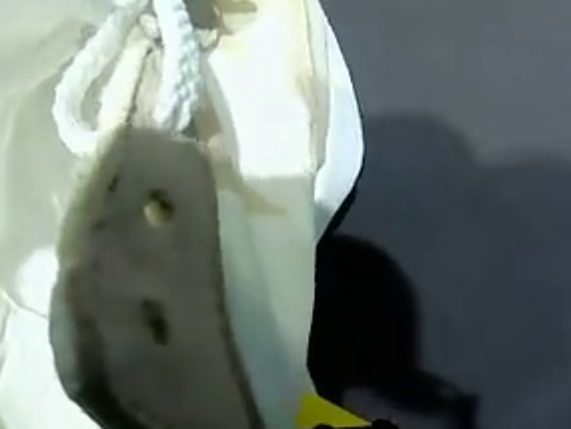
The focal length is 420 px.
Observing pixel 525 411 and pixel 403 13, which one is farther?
pixel 403 13

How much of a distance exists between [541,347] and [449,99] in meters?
0.12

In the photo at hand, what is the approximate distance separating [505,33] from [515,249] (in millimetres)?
108

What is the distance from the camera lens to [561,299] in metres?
0.16

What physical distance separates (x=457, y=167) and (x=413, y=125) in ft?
0.09

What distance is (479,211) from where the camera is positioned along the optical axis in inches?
6.81

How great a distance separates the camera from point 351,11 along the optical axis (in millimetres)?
194

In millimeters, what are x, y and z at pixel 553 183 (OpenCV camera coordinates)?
(125, -15, 169)

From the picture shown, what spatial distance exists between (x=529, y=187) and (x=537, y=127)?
0.03 meters

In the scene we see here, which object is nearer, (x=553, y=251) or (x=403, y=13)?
(x=553, y=251)

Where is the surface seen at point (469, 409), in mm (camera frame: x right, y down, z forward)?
(83, 86, 162)

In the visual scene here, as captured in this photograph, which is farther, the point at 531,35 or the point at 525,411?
the point at 531,35

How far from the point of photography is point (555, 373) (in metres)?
0.16

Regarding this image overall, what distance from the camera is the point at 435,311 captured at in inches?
6.72

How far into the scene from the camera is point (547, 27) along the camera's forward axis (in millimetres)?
177

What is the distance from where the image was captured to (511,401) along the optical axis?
159 mm

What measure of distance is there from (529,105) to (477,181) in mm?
49

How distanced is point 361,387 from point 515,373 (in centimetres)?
7.2

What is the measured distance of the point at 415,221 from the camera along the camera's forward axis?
0.581 feet

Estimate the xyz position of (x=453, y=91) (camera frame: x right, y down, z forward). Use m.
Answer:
(0.078, -0.058, 0.181)

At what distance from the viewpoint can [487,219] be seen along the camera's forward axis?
0.564ft
